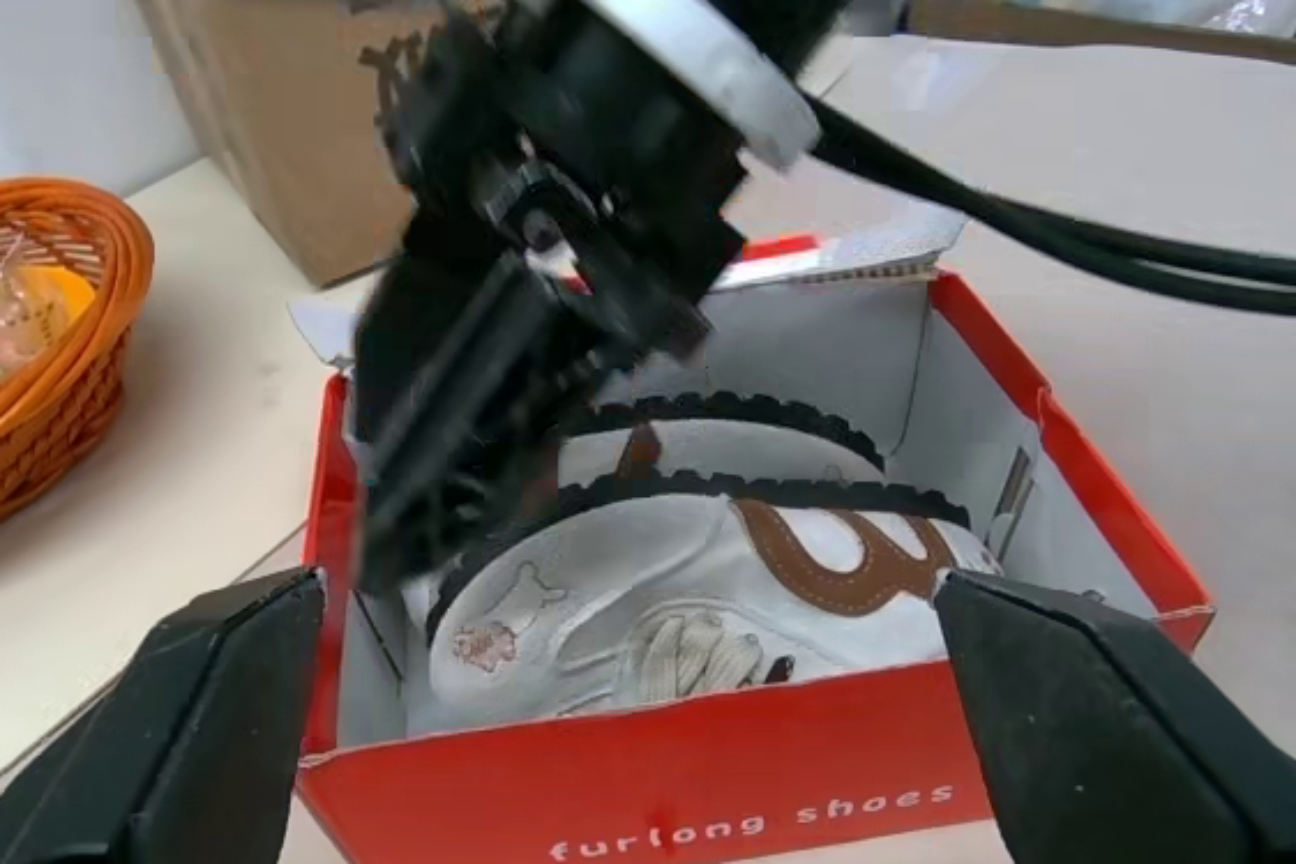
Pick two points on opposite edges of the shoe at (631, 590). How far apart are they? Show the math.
Actual size ~ 14.4 cm
Opposite edges: (429, 619), (977, 541)
Apparent size = sqrt((977 - 429)**2 + (619 - 541)**2) = 554 px
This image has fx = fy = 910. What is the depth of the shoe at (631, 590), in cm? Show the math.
Distance from the camera = focal length * actual size / apparent size = 910 * 14.4 / 554 = 23.7 cm
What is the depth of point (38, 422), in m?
0.36
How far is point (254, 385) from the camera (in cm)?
43.0
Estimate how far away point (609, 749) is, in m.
0.20
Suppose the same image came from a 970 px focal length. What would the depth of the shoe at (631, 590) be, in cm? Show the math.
Distance from the camera = focal length * actual size / apparent size = 970 * 14.4 / 554 = 25.2 cm
